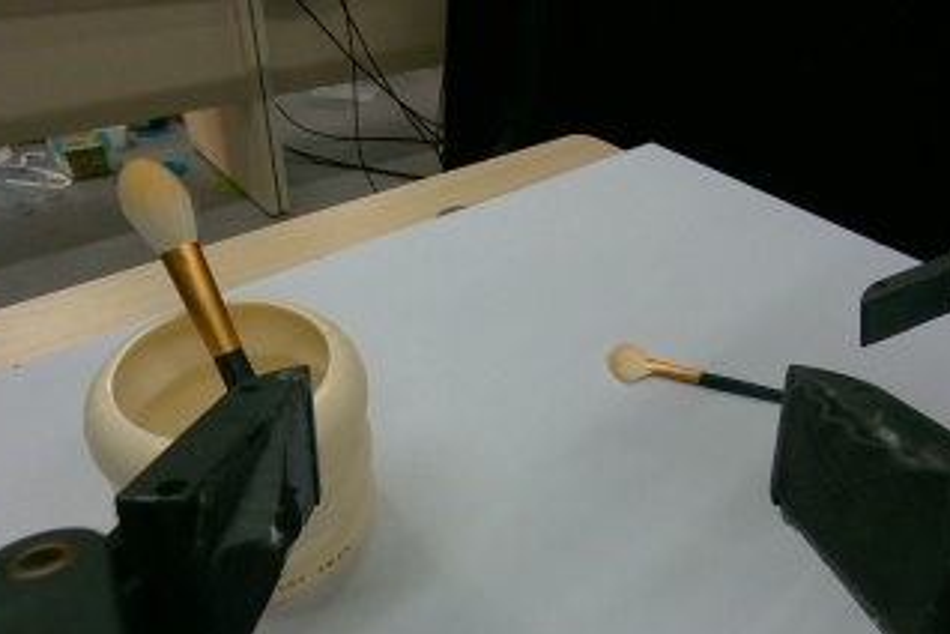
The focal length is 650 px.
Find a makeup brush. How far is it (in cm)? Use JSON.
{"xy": [153, 201], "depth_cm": 24.7}
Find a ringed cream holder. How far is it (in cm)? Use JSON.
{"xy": [153, 384], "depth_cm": 26.4}
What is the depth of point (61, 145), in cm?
194.0
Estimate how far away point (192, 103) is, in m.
1.557
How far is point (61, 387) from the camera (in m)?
0.365
